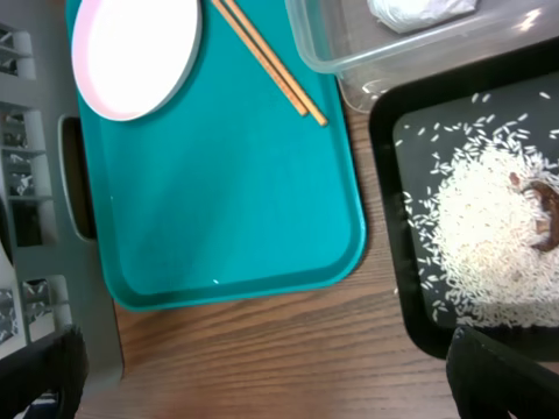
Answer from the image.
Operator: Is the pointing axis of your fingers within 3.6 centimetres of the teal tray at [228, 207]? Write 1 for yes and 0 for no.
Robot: 0
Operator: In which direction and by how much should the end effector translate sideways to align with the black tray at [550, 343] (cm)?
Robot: right: 18.5 centimetres
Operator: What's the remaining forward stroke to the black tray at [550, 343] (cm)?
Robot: around 11.5 centimetres
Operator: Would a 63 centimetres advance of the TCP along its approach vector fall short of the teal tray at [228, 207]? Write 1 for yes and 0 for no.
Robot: 0
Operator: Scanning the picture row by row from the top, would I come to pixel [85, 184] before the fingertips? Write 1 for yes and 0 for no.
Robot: 1
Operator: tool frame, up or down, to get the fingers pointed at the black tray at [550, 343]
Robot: down
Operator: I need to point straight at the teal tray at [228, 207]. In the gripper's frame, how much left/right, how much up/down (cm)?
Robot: left: 3.8 centimetres, then down: 8.2 centimetres
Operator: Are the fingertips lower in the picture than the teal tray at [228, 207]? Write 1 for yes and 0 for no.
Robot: 1
